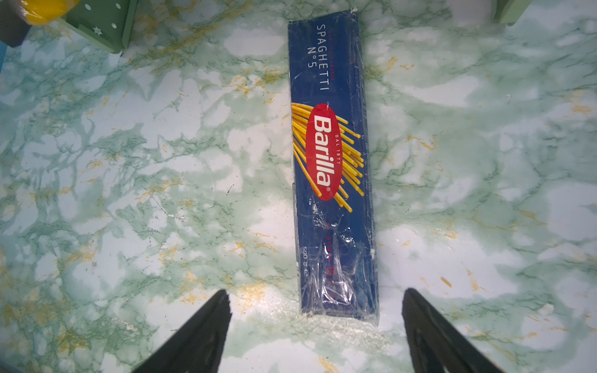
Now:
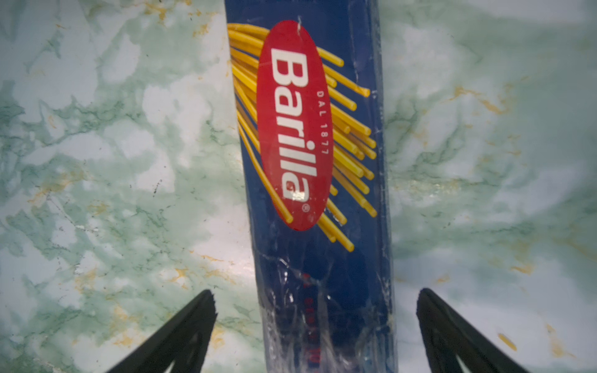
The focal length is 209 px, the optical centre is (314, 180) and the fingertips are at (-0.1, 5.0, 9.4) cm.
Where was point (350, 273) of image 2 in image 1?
[350, 223]
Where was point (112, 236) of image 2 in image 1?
[193, 221]
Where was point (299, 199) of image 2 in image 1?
[325, 185]
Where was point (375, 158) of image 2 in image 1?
[363, 167]
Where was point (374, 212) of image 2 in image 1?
[363, 193]
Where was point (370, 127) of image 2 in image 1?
[360, 152]
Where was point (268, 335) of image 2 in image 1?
[304, 262]
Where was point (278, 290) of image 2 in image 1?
[311, 232]
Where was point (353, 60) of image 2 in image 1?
[352, 121]
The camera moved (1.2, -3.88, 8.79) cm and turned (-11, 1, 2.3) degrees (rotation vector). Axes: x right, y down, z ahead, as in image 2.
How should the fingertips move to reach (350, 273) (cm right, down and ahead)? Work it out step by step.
In image 1: (350, 223)
Lens distortion: small
With the camera's turn undone = (350, 223) rotated by (11, -1, -2.3) degrees = (346, 181)
Disparity in y = 181 - 273 = -92 px
Pixels from centre = 181 - 180 = 1 px
Depth = (focal length * move down - pixels from centre * move ahead) / disparity = (209 * (-3.88) - 1 * 8.79) / (-92) = (-810.92 - 8.79) / (-92) = -819.71 / (-92) = 8.9 cm
Right of the camera: about 1.5 cm
Down from the camera: about 3.7 cm
From the fingertips = (right, down, depth) - fingertips = (1.5, 3.7, 8.9) - (-0.1, 5.0, 9.4) = (1.6, -1.3, -0.5) cm
If I closed now, would that point be between the fingertips? maybe
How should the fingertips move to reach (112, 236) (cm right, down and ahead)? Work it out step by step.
In image 1: (193, 221)
Lens distortion: small
With the camera's turn undone = (193, 221) rotated by (11, -1, -2.3) degrees = (192, 185)
Disparity in x = 192 - 112 = 80 px
Pixels from centre = 192 - 314 = -122 px
Depth = (focal length * move right - pixels from centre * move ahead) / disparity = (209 * 1.2 - (-122) * 8.79) / 80 = (250.8 - (-1072.38)) / 80 = 1323.18 / 80 = 16.5 cm
Right of the camera: about -16.1 cm
Down from the camera: about 4.1 cm
From the fingertips = (right, down, depth) - fingertips = (-16.1, 4.1, 16.5) - (-0.1, 5.0, 9.4) = (-16.0, -0.9, 7.1) cm
If I closed now, would that point be between the fingertips? no
